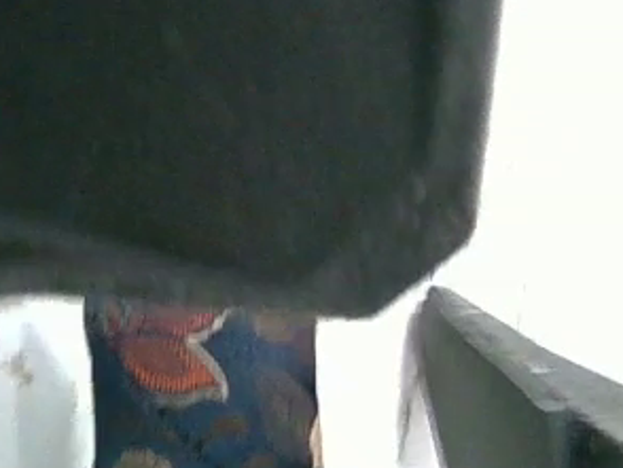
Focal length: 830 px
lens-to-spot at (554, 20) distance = 165 millimetres
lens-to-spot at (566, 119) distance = 163 millimetres
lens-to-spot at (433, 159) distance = 48 millimetres
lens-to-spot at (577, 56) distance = 165 millimetres
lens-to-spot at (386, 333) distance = 156 millimetres
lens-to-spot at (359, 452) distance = 153 millimetres
